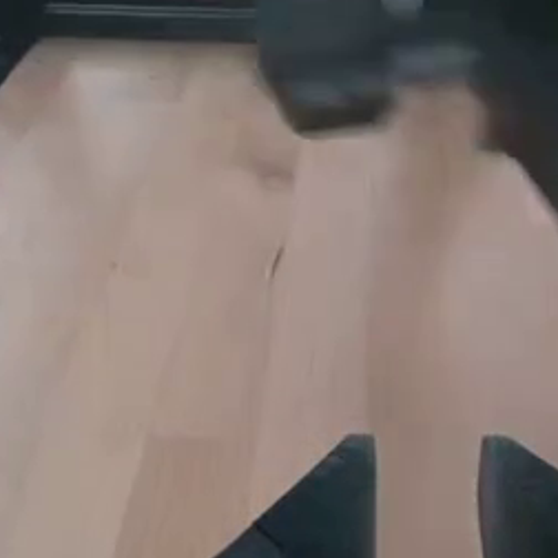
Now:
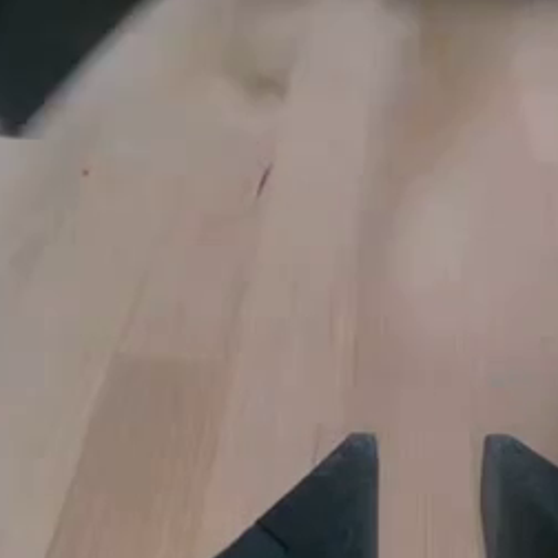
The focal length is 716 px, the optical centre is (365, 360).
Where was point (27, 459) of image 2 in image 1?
[73, 535]
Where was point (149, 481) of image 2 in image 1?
[184, 550]
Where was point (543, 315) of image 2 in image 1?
[544, 372]
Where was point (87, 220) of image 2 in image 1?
[118, 309]
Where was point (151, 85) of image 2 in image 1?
[171, 179]
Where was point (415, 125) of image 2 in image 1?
[416, 199]
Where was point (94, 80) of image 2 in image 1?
[119, 178]
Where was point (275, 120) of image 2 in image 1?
[286, 204]
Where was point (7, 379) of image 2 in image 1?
[52, 462]
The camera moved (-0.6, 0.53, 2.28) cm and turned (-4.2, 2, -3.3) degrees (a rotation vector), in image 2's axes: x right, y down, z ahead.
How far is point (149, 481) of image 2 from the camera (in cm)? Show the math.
Same point in image 1: (184, 550)
Lens distortion: small
Corrected for the turn = (184, 550) rotated by (4.2, -2, 3.3) degrees = (151, 485)
Parallax in y = 485 - 481 = 4 px, too small to triangulate
Depth ≈ 25.0 cm
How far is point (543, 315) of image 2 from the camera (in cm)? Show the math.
Same point in image 1: (544, 372)
Lens distortion: small
Corrected for the turn = (544, 372) rotated by (4.2, -2, 3.3) degrees = (518, 329)
Parallax in x = 518 - 543 = -25 px
Pixels from centre = 518 - 365 = 153 px
Depth = (focal length · move right - pixels from centre · move ahead) / parallax = (716 · (-0.6) - 153 · 2.28) / (-25) = (-429.6 - 348.84) / (-25) = -778.44 / (-25) = 31.1 cm
